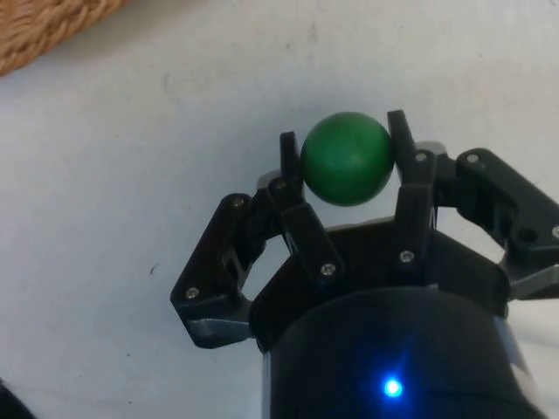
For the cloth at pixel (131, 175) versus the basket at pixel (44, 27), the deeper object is the cloth.
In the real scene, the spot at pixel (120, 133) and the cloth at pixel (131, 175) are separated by 34 millimeters, point to point.
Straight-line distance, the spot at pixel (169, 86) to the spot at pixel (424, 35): 161 millimeters.
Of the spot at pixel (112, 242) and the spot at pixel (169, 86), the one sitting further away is the spot at pixel (112, 242).
